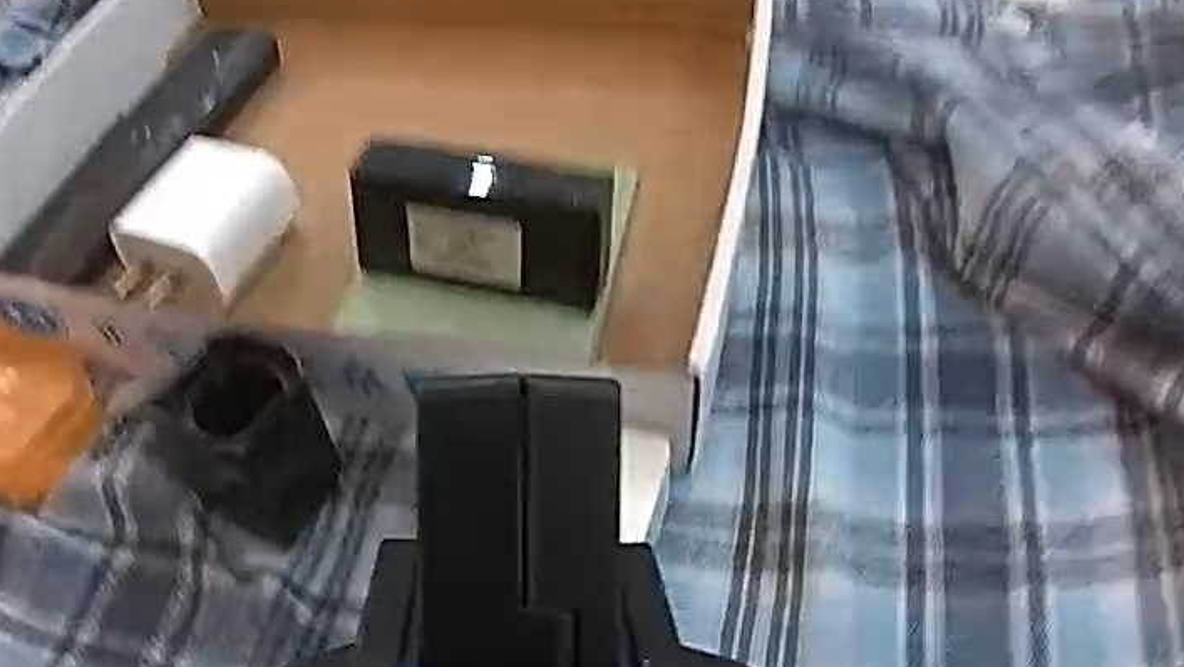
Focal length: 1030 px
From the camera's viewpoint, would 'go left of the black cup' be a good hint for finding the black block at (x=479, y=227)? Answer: no
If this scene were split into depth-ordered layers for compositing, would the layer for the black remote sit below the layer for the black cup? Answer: yes
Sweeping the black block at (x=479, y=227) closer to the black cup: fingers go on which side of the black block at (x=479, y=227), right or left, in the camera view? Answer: right
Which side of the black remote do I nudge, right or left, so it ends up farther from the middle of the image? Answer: right
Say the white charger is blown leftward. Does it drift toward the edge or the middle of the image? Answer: the edge
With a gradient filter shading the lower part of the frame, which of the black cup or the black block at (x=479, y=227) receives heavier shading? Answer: the black cup
